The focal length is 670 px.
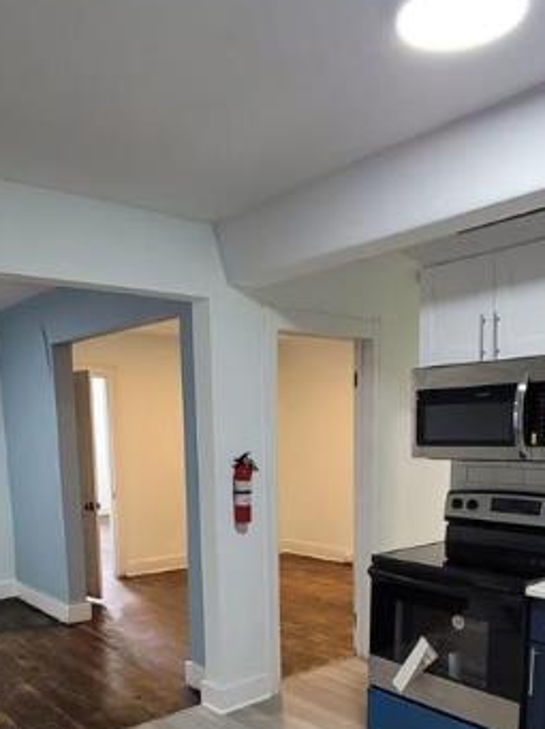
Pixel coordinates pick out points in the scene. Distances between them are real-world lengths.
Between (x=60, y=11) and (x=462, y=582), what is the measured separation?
7.17ft

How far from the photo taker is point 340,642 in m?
4.35

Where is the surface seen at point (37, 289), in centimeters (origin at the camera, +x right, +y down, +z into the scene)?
(-167, -46, 494)

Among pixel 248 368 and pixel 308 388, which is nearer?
pixel 248 368

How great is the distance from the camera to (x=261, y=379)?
3.63 m

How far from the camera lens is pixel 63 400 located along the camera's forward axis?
5.02 meters

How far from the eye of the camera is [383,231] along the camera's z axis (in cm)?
270

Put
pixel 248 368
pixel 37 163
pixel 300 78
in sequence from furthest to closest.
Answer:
pixel 248 368 > pixel 37 163 > pixel 300 78

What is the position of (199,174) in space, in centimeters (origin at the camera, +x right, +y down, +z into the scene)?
(-29, -70, 288)

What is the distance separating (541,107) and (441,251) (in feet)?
2.84

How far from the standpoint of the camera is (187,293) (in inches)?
133

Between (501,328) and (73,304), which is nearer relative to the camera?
(501,328)

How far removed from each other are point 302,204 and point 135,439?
4016 mm

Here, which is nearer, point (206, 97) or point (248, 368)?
point (206, 97)

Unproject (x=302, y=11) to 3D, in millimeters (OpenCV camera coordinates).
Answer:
(68, -806, 1853)

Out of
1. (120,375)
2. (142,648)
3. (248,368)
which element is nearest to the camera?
(248,368)

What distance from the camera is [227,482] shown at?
133 inches

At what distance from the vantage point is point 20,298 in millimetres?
5168

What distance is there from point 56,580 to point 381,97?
4.24 m

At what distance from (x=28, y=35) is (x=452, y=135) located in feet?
4.41

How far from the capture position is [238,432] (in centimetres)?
348

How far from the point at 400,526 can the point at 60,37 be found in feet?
10.5

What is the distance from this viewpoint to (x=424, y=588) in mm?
2641
